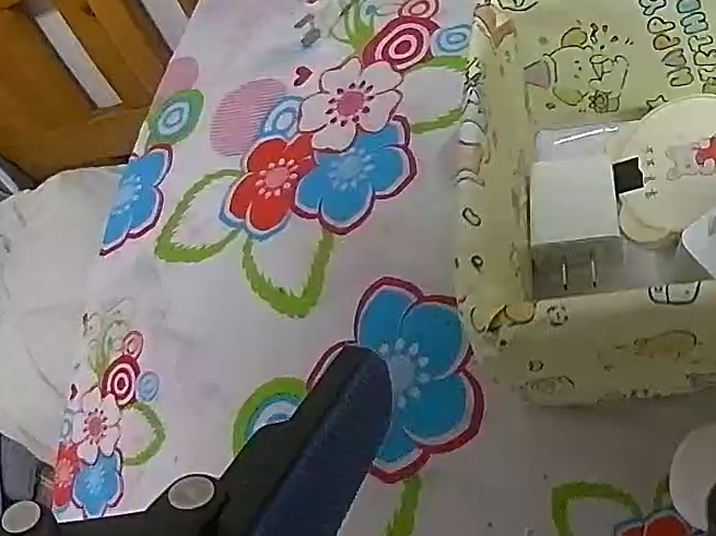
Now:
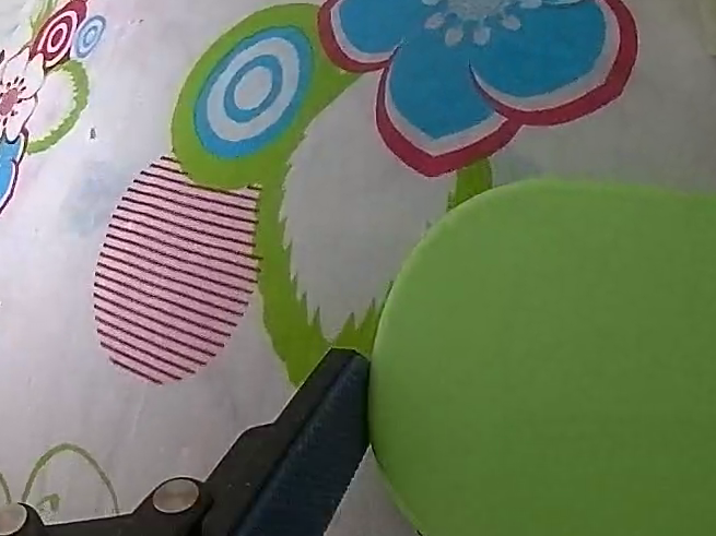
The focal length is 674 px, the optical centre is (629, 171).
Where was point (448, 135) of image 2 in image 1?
[394, 461]
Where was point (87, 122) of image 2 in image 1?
[169, 450]
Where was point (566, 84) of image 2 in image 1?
[450, 429]
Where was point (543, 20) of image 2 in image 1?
[432, 389]
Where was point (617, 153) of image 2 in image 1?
[480, 465]
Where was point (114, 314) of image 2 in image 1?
out of view
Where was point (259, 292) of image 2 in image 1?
out of view
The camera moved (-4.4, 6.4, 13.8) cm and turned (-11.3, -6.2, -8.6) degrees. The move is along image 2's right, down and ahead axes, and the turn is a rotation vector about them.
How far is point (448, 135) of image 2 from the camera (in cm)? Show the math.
In image 1: (394, 461)
Lens distortion: too large to triangulate
Depth ≈ 14.5 cm
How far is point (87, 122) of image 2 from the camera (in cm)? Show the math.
In image 1: (169, 450)
Lens distortion: too large to triangulate
Depth ≈ 15.5 cm
